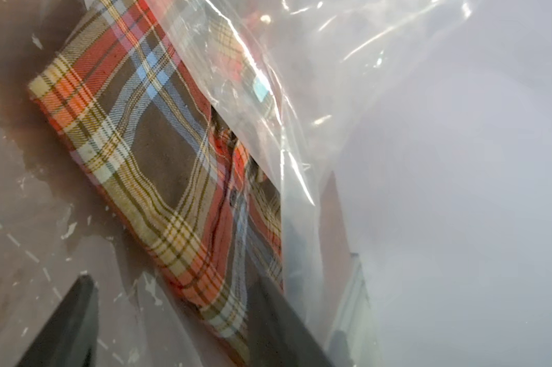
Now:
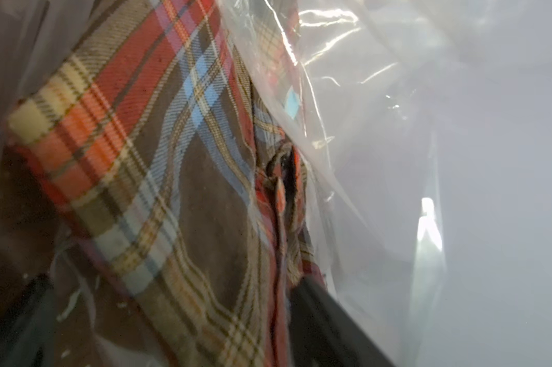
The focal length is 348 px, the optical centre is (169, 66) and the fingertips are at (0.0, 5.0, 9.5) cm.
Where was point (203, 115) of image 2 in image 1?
[157, 90]
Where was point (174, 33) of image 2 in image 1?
[126, 39]
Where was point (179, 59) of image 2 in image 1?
[130, 55]
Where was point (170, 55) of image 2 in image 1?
[123, 53]
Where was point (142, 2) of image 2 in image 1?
[102, 22]
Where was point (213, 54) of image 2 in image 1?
[161, 50]
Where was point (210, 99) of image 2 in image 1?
[162, 80]
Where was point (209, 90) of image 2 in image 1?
[160, 74]
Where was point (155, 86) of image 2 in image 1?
[112, 70]
